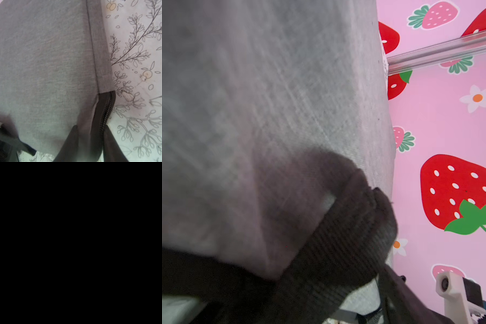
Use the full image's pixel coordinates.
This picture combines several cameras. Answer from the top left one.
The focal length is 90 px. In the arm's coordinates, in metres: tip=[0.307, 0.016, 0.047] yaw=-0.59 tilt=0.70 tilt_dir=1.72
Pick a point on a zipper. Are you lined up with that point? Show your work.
Zipper: at (106, 110)
Where the gripper would land if it went straight down: (90, 132)
Gap right in the image ≈ 0.014 m
Gap up in the image ≈ 0.022 m
Image right, in the arm's axes = (cos(yaw), sin(yaw)) = (cos(-0.59), sin(-0.59)) = (0.831, -0.556)
Image up, in the arm's axes = (-sin(yaw), cos(yaw)) = (0.556, 0.831)
Move = gap right × image right + gap up × image up = 0.014 × (0.831, -0.556) + 0.022 × (0.556, 0.831) = (0.024, 0.010) m
Goal = tip + move = (0.307, 0.016) + (0.024, 0.010) = (0.331, 0.026) m
Length of the move = √(0.024² + 0.010²) = 0.026 m
Lined up (within 0.02 m)? 0.026 ≥ 0.02, so no
